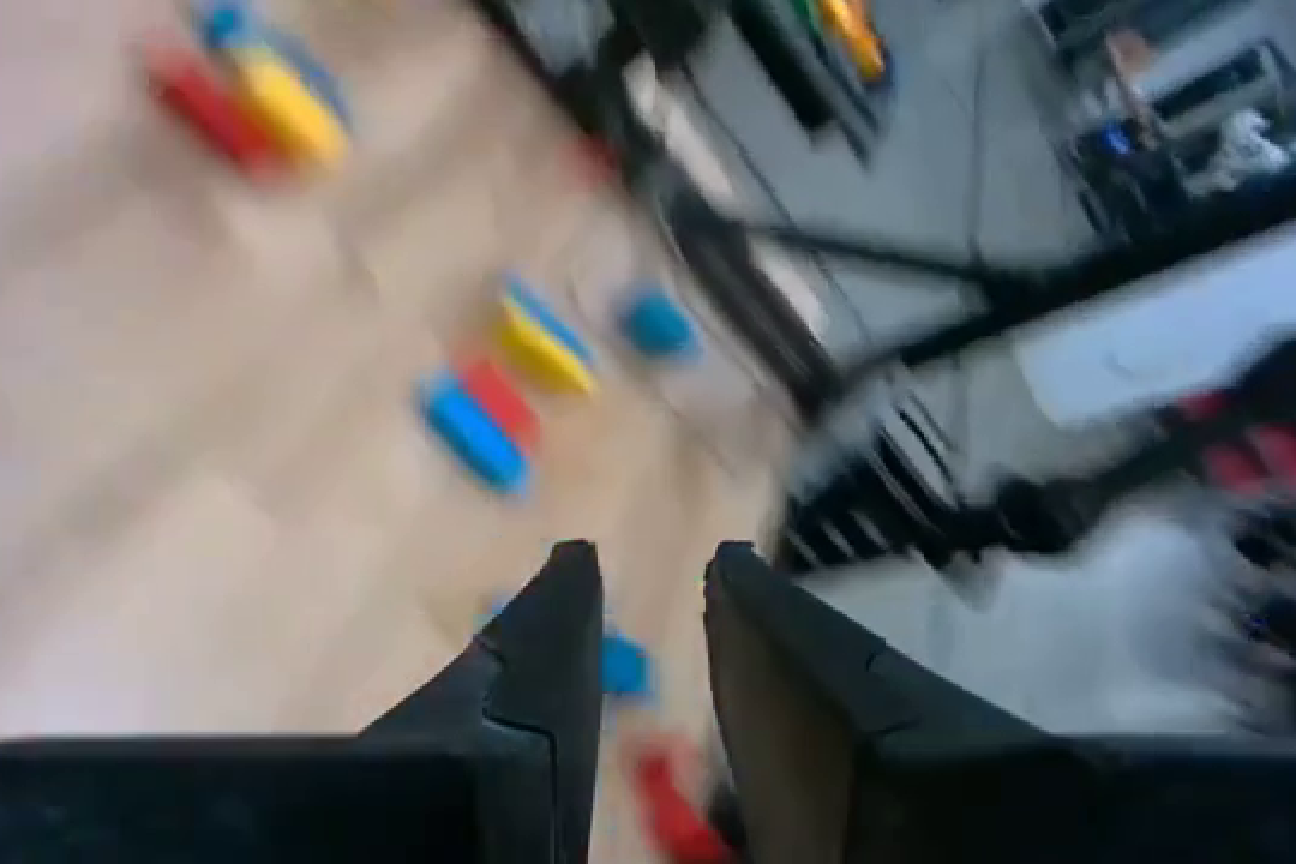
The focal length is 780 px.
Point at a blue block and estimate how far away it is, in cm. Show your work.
Position in the image: (459, 418)
Edges: (428, 385), (522, 491)
Size in pixels = √((522 - 428)² + (491 - 385)²) = 142 px
True size ≈ 8.4 cm
Distance = focal length × true size / size in pixels = 780 × 8.4 / 142 = 46.1 cm
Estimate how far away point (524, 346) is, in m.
0.507
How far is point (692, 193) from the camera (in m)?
0.708
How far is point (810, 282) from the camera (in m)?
0.836
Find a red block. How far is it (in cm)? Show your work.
Position in the image: (486, 380)
Edges: (468, 363), (536, 437)
Size in pixels = √((536 - 468)² + (437 - 363)²) = 100 px
True size ≈ 6.2 cm
Distance = focal length × true size / size in pixels = 780 × 6.2 / 100 = 48.4 cm
